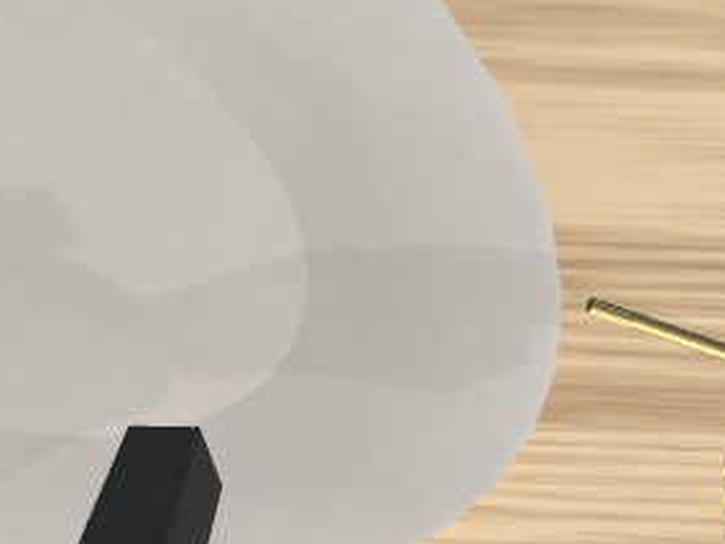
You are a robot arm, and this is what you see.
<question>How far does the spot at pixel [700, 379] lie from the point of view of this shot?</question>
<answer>20.6 centimetres</answer>
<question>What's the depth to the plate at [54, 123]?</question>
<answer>17.6 centimetres</answer>
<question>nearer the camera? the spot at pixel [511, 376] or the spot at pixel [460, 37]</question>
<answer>the spot at pixel [460, 37]</answer>
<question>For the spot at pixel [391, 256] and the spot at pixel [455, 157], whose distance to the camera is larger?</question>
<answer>the spot at pixel [391, 256]</answer>
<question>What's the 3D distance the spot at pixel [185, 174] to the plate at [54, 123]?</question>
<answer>2.6 centimetres</answer>
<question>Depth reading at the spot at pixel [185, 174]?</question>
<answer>18.0 centimetres</answer>
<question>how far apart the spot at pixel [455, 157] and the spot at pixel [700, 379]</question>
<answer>10.2 centimetres</answer>
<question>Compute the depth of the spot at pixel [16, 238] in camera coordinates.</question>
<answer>20.2 centimetres</answer>
